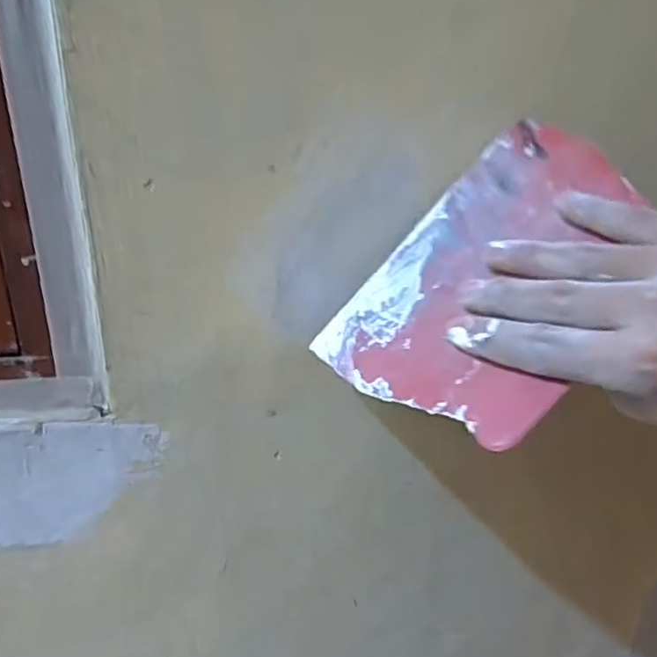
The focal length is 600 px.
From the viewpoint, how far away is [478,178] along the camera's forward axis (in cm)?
35.9

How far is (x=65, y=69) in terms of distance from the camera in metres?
0.30

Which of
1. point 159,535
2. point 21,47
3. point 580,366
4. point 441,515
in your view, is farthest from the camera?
point 441,515

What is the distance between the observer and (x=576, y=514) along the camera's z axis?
0.61m

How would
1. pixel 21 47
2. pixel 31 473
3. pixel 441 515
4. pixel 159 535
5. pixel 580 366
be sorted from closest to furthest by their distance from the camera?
pixel 580 366
pixel 21 47
pixel 31 473
pixel 159 535
pixel 441 515

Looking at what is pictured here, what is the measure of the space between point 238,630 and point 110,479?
14.6 cm

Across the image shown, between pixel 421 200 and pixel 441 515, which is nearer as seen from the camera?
pixel 421 200

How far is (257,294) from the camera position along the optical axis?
34.8cm

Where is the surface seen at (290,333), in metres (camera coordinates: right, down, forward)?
(-0.021, 0.008, 0.358)

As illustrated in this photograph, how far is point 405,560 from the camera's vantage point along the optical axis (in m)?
0.43

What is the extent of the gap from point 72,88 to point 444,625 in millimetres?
432

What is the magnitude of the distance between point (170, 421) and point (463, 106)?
240mm

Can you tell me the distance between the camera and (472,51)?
14.22 inches

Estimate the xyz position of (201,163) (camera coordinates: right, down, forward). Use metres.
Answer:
(-0.061, -0.074, 0.327)

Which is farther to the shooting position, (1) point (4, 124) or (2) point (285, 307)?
(2) point (285, 307)

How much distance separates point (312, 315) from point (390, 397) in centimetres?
7.5

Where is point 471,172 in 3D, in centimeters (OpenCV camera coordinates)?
(8.2, -7.9, 36.4)

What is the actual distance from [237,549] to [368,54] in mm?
293

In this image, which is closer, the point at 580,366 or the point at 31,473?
the point at 580,366

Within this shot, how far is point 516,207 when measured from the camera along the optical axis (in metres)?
0.34

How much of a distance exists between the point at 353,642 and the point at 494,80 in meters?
0.39

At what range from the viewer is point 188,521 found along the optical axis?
366 millimetres

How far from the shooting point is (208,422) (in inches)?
14.07
